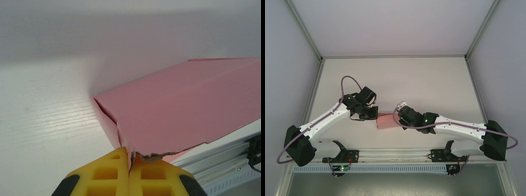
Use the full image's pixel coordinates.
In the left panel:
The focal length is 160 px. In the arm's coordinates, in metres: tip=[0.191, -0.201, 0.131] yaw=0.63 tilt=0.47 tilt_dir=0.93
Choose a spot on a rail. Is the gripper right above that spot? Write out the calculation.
Rail: pixel (228, 163)
Where the gripper would land: (89, 99)
Gap right in the image ≈ 0.296 m
Gap up in the image ≈ -0.197 m
Image right, in the arm's axes = (cos(yaw), sin(yaw)) = (cos(0.63), sin(0.63)) = (0.808, 0.589)
Image up, in the arm's axes = (-sin(yaw), cos(yaw)) = (-0.589, 0.808)
Move = gap right × image right + gap up × image up = 0.296 × (0.808, 0.589) + (-0.197) × (-0.589, 0.808) = (0.355, 0.015) m
New position = tip + move = (0.191, -0.201) + (0.355, 0.015) = (0.546, -0.186) m
Length of the move = √(0.355² + 0.015²) = 0.355 m
Lined up (within 0.02 m)? 0.355 ≥ 0.02, so no
